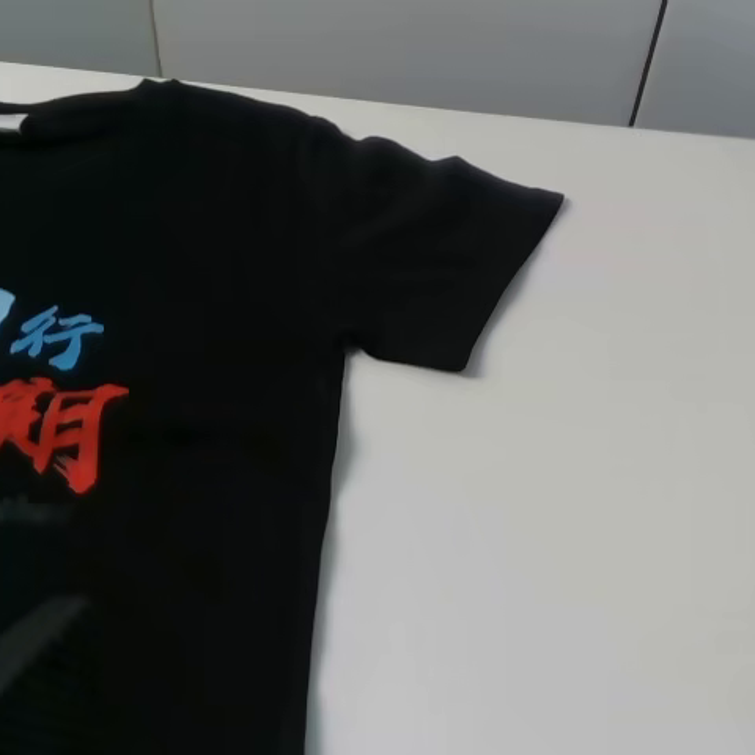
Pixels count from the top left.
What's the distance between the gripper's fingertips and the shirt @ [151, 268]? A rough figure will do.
about 17 in
